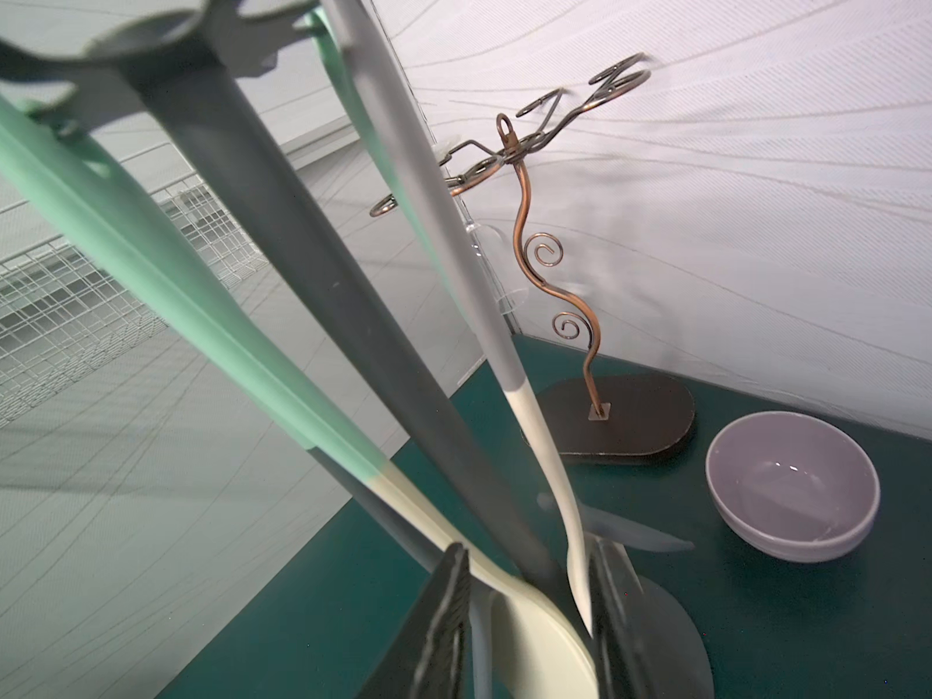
From the hand's current position, the lilac bowl @ (791, 474) is to the right.
The forward offset of the lilac bowl @ (791, 474) from the gripper's fingertips along the approach axis is 20.7 cm.
